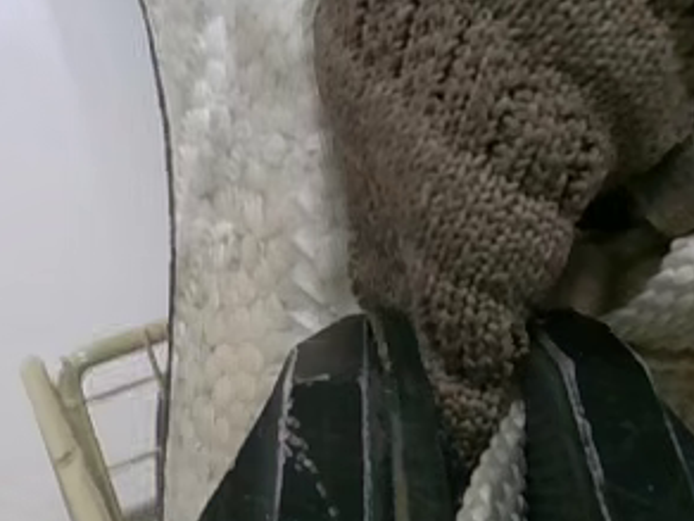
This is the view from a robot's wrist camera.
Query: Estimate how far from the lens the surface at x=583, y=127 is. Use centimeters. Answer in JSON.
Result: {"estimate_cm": 7.3}
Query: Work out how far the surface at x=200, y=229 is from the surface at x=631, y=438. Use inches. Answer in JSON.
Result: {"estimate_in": 2.4}
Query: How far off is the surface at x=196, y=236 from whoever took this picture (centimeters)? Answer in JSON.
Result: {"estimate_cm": 11.5}
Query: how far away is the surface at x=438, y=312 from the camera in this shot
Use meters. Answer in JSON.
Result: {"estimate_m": 0.078}
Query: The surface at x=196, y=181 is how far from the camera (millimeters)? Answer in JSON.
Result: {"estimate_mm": 116}
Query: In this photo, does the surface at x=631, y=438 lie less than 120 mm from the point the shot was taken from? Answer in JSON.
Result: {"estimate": true}
